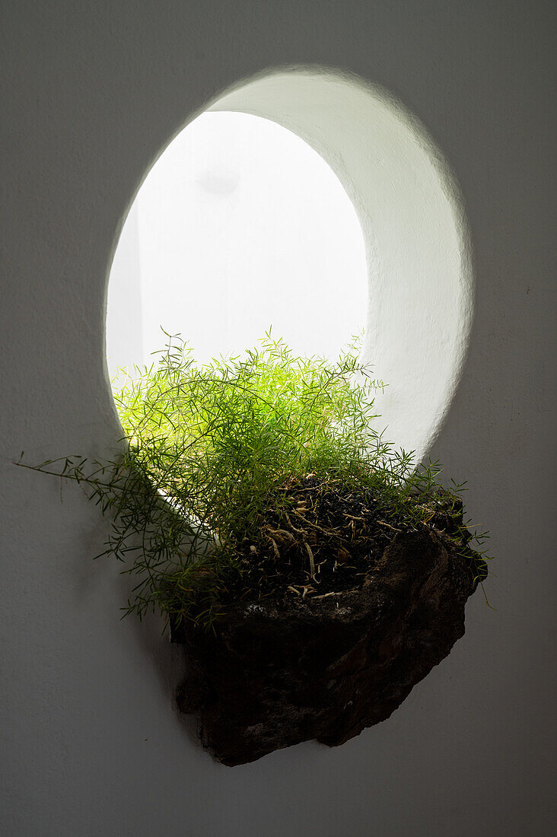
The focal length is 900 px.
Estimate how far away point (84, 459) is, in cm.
96.9
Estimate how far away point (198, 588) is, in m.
1.017
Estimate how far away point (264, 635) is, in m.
0.984
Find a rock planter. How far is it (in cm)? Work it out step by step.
Pixel: (325, 652)
Endpoints: (199, 717), (475, 574)
Apparent size = √((475 - 199)² + (717 - 574)²) = 311 px
True size ≈ 36.0 cm
Depth = focal length · true size / apparent size = 900 · 36.0 / 311 = 104.2 cm
